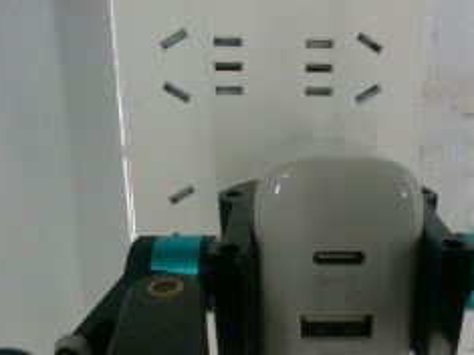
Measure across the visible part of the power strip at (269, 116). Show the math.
True size ≈ 8.4 cm
Endpoints: (122, 116), (416, 116)
Size in the image = 416 - 122 = 294 px
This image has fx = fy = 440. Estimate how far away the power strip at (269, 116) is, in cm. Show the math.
Distance = focal length × true size / size in the image = 440 × 8.4 / 294 = 12.6 cm
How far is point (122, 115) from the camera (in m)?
0.121
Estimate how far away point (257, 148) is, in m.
0.126
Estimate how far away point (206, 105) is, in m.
0.122
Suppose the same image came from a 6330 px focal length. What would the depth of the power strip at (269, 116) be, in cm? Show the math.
Distance = focal length × true size / size in the image = 6330 × 8.4 / 294 = 180.9 cm
